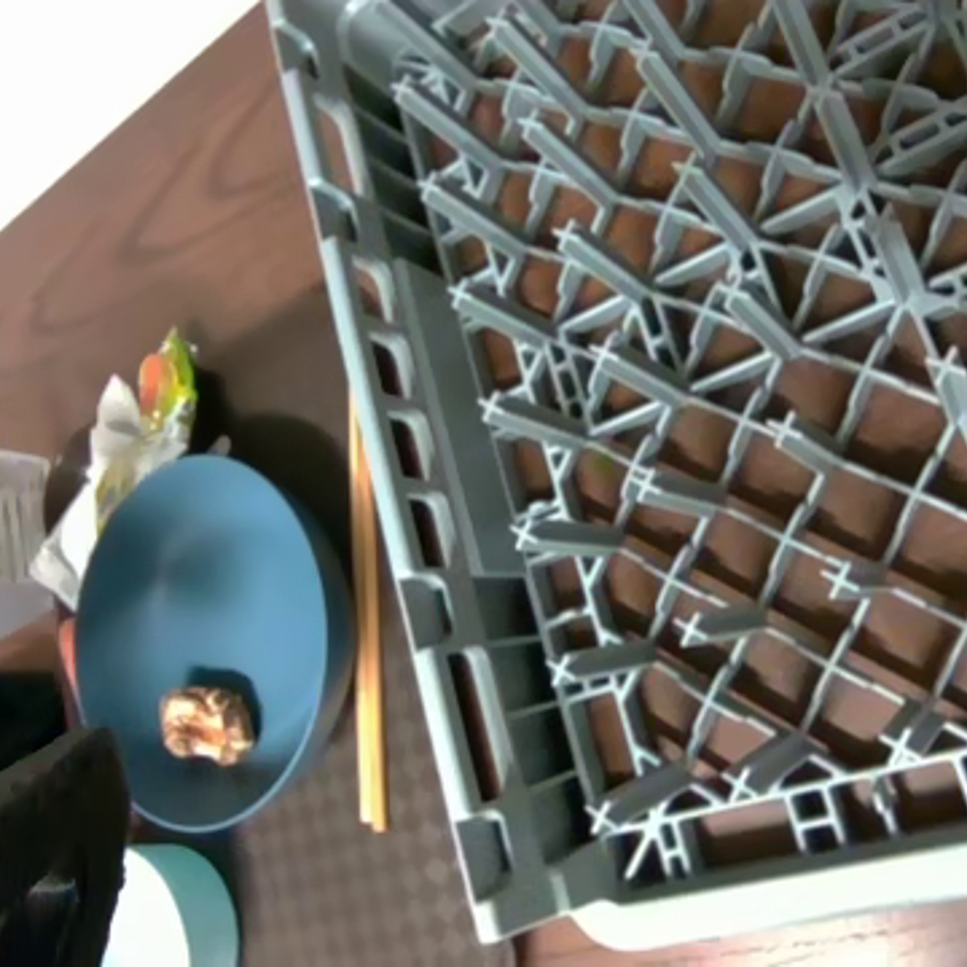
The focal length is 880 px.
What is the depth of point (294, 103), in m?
0.41
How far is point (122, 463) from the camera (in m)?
0.55
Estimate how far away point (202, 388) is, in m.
0.56
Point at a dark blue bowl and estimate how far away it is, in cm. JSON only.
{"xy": [213, 594], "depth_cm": 53.0}
